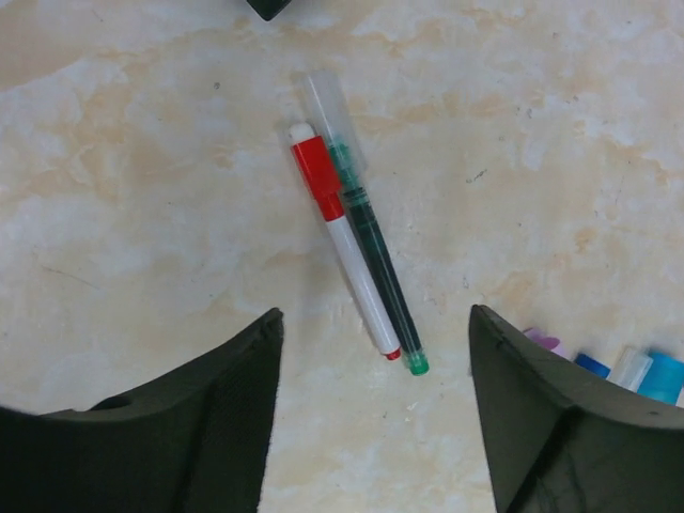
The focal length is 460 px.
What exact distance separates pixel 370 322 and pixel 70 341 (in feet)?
0.394

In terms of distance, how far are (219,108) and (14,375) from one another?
5.07 inches

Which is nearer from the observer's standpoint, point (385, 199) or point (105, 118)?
point (105, 118)

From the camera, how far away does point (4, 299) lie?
7.09 inches

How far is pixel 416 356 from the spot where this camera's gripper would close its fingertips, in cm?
7.5

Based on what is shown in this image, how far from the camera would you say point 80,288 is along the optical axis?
0.607 feet

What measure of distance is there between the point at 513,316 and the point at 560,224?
5.4cm

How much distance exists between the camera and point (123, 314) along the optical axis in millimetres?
190

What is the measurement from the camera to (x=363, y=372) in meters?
0.218

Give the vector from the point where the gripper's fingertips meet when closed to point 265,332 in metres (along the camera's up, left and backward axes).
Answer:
(-0.001, 0.032, 0.026)

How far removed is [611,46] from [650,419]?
0.760 feet

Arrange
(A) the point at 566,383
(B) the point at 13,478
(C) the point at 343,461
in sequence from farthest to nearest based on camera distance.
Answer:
(C) the point at 343,461
(A) the point at 566,383
(B) the point at 13,478

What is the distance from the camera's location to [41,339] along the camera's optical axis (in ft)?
0.607

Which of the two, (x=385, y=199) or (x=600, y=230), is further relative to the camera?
(x=600, y=230)

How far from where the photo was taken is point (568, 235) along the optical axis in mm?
233

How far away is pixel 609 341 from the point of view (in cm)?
25.1

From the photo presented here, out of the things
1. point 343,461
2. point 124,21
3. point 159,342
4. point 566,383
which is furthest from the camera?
point 343,461

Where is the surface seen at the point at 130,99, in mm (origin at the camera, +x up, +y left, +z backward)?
(59, 78, -179)

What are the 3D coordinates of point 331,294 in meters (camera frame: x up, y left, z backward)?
(-0.017, 0.004, -0.209)

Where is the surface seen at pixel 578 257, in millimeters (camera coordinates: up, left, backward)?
(0, -127, -237)

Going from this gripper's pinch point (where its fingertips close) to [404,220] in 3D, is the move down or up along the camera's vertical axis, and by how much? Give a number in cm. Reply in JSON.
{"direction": "up", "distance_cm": 3.6}

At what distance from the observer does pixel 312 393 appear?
214mm

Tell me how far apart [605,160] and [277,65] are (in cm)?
17.2

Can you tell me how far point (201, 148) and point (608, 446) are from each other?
172 mm

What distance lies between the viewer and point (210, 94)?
0.605ft

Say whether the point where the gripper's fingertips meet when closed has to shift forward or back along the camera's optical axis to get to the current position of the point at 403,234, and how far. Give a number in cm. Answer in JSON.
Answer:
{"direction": "forward", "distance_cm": 6.3}
